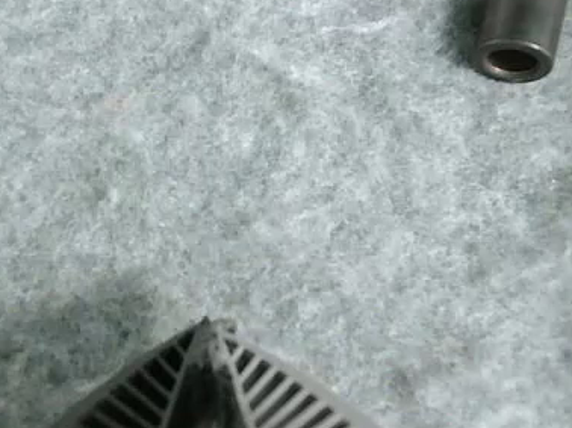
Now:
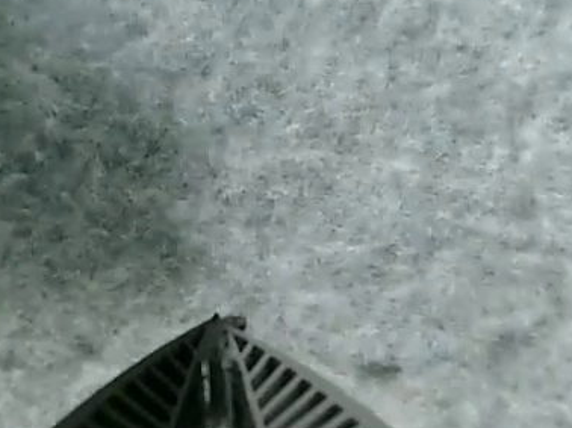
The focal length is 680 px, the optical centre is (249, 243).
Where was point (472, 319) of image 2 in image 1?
[172, 32]
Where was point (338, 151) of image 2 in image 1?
out of view
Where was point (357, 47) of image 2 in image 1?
out of view
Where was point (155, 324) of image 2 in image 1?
out of view
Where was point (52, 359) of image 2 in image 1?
out of view
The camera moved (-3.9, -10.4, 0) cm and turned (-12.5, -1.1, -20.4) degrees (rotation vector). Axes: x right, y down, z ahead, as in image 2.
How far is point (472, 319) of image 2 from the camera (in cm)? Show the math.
Same point in image 1: (172, 32)
Lens distortion: small
Corrected for the turn = (172, 32) rotated by (12.5, 1.1, 20.4) degrees = (292, -155)
Parallax in y = -155 − 319 = -474 px
Pixels from centre = -155 − 243 = -398 px
Depth = (focal length × move down − pixels from centre × move ahead) / parallax = (680 × (-10.4) − (-398) × 0) / (-474) = (-7072 − 0) / (-474) = -7072 / (-474) = 14.9 cm
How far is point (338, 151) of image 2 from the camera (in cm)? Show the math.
Same point in image 1: out of view, so can't triangulate
Depth by eye ≈ 14.9 cm
